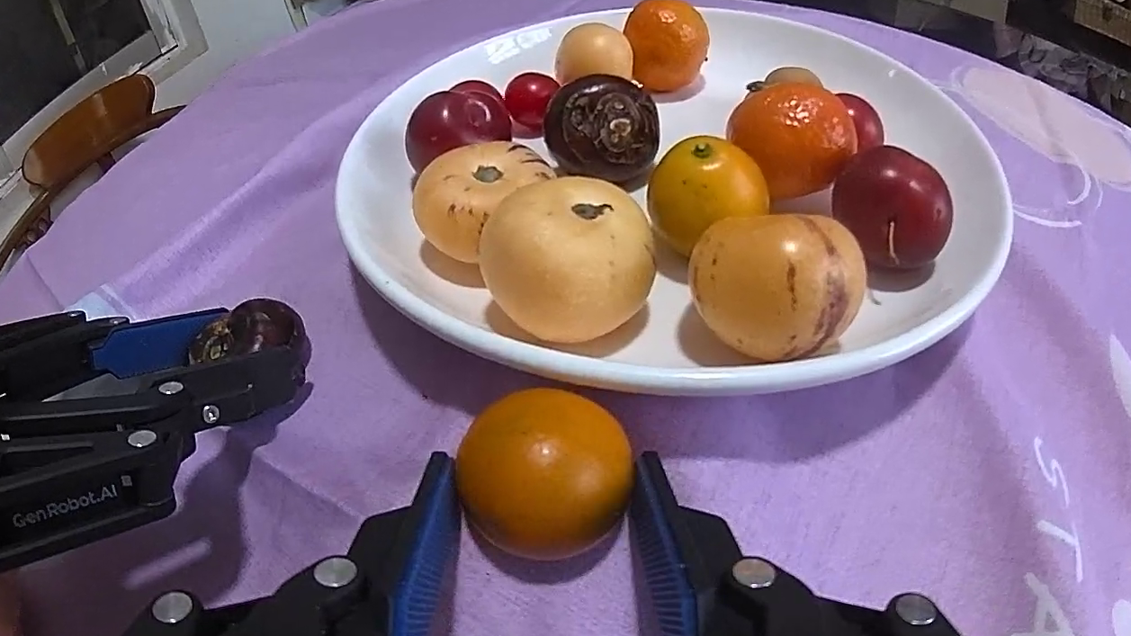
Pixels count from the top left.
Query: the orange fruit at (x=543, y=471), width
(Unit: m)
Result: 0.038
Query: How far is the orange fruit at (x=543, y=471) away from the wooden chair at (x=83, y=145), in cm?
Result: 110.8
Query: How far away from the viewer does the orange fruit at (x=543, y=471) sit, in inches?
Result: 4.2
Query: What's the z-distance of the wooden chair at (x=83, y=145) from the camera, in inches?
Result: 28.0
